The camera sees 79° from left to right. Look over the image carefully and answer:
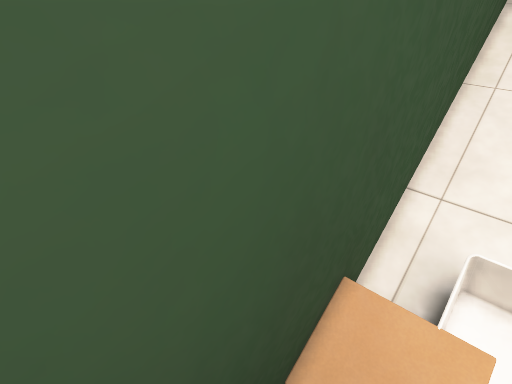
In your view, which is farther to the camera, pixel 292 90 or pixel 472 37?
pixel 472 37

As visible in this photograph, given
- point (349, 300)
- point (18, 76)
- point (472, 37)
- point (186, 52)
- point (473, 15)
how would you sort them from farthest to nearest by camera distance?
point (472, 37) → point (473, 15) → point (349, 300) → point (186, 52) → point (18, 76)

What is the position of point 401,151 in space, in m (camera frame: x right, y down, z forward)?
(0.339, -0.094, 0.720)

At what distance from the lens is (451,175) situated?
0.95m

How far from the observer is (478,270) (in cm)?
68.3

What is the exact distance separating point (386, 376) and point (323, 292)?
0.19m

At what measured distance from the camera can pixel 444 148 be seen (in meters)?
1.01

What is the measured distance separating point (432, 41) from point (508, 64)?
803 mm

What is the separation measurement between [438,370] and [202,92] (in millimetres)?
656

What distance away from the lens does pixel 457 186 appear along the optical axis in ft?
3.05

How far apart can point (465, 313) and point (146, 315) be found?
2.659 ft

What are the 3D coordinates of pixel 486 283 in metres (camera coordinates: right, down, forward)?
(0.520, 0.206, 0.698)

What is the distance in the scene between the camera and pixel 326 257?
0.55 m

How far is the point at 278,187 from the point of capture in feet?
1.03

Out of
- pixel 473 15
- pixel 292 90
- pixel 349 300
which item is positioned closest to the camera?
pixel 292 90

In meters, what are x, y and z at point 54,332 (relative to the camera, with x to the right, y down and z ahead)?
(-0.112, 0.078, 0.172)

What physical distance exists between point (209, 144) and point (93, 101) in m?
0.08

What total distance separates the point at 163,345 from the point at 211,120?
18.9 centimetres

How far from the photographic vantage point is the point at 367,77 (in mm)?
396

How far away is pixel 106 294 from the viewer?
191 millimetres

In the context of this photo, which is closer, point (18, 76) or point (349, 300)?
point (18, 76)

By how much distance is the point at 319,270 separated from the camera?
541mm

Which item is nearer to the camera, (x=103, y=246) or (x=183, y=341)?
(x=103, y=246)
